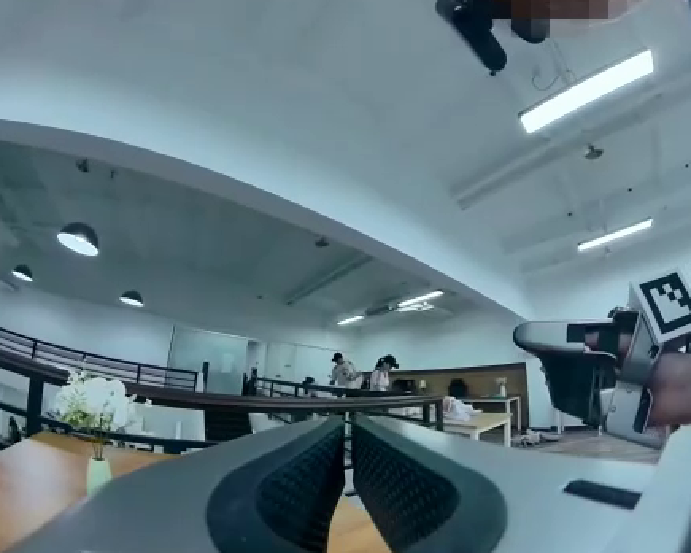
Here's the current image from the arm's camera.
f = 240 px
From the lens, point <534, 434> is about 9 feet away.
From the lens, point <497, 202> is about 10 feet away.
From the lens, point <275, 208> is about 5 feet away.
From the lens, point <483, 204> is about 10 feet away.
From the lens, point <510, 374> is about 13 feet away.
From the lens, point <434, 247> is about 8 feet away.
